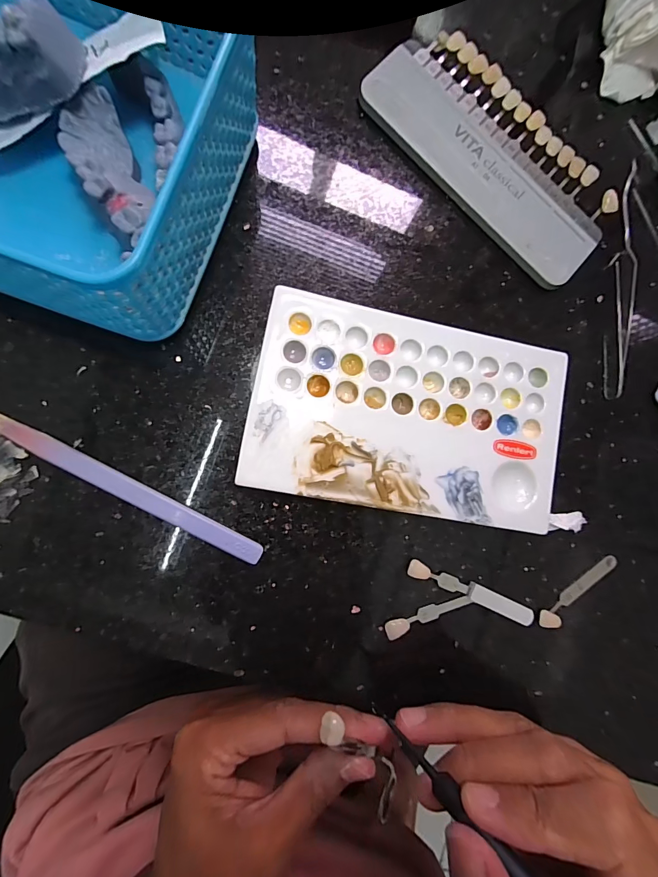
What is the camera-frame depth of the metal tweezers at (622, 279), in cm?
21.1
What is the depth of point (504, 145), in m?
0.202
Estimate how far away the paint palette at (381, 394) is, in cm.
18.7
